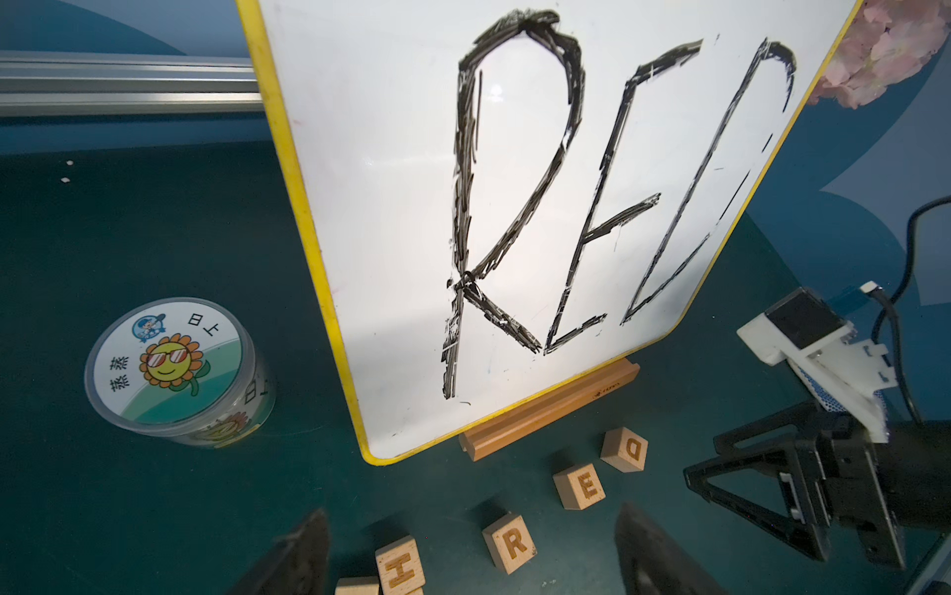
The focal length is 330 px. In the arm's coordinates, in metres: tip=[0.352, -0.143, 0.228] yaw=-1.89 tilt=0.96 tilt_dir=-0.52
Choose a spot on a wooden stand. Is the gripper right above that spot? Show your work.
Wooden stand: at (493, 435)
Where the gripper would land: (402, 505)
Gap right in the image ≈ 0.064 m
Gap up in the image ≈ 0.046 m
Image right, in the arm's axes = (cos(yaw), sin(yaw)) = (cos(-1.89), sin(-1.89)) = (-0.314, -0.949)
Image up, in the arm's axes = (-sin(yaw), cos(yaw)) = (0.949, -0.314)
Move = gap right · image right + gap up · image up = 0.064 · (-0.314, -0.949) + 0.046 · (0.949, -0.314) = (0.024, -0.075) m
Goal = tip + move = (0.352, -0.143) + (0.024, -0.075) = (0.376, -0.218) m
Distance to move = √(0.024² + (-0.075)²) = 0.079 m
Lined up (within 0.02 m)? 0.079 ≥ 0.02, so no
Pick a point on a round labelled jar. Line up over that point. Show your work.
Round labelled jar: at (180, 383)
Where the gripper would land: (402, 505)
Gap right in the image ≈ -0.146 m
Gap up in the image ≈ 0.065 m
Image right, in the arm's axes = (cos(yaw), sin(yaw)) = (cos(-1.89), sin(-1.89)) = (-0.314, -0.949)
Image up, in the arm's axes = (-sin(yaw), cos(yaw)) = (0.949, -0.314)
Move = gap right · image right + gap up · image up = -0.146 · (-0.314, -0.949) + 0.065 · (0.949, -0.314) = (0.108, 0.118) m
Goal = tip + move = (0.352, -0.143) + (0.108, 0.118) = (0.460, -0.025) m
Distance to move = √(0.108² + 0.118²) = 0.160 m
Lined up before the move (within 0.02 m)? 0.160 ≥ 0.02, so no
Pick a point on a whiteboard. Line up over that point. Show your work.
Whiteboard: at (523, 162)
Where the gripper would land: (402, 505)
Gap right in the image ≈ 0.026 m
Gap up in the image ≈ 0.135 m
Image right, in the arm's axes = (cos(yaw), sin(yaw)) = (cos(-1.89), sin(-1.89)) = (-0.314, -0.949)
Image up, in the arm's axes = (-sin(yaw), cos(yaw)) = (0.949, -0.314)
Move = gap right · image right + gap up · image up = 0.026 · (-0.314, -0.949) + 0.135 · (0.949, -0.314) = (0.120, -0.067) m
Goal = tip + move = (0.352, -0.143) + (0.120, -0.067) = (0.472, -0.210) m
Distance to move = √(0.120² + (-0.067)²) = 0.137 m
Lined up before the move (within 0.02 m)? 0.137 ≥ 0.02, so no
